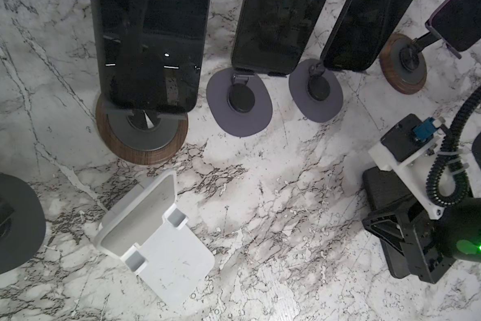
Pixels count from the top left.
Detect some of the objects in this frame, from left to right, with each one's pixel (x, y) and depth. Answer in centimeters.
1. white phone stand: [188, 249]; 28.6 cm
2. dark gray phone stand: [240, 102]; 32.9 cm
3. dark gray phone stand: [316, 91]; 36.9 cm

